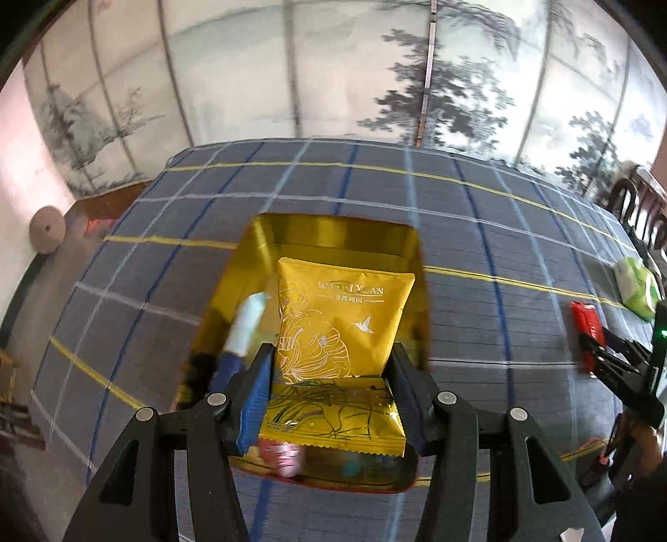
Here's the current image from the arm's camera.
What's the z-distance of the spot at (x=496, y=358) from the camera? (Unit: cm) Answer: 21.0 centimetres
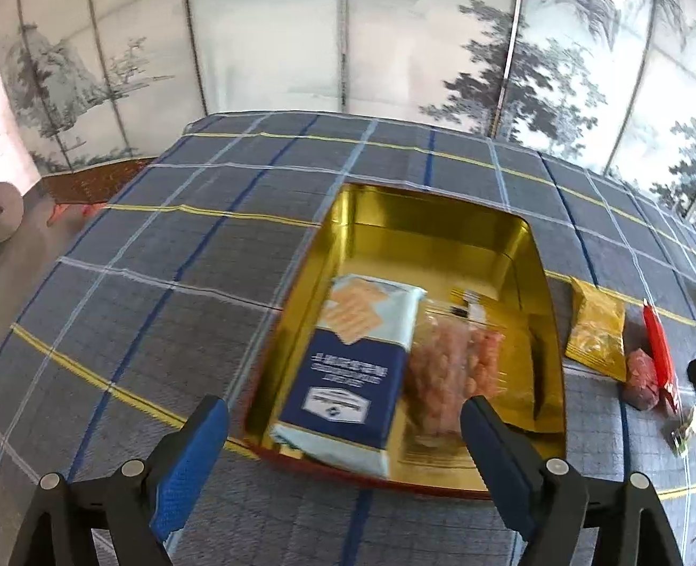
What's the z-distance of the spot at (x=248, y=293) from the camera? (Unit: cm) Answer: 26.5 centimetres
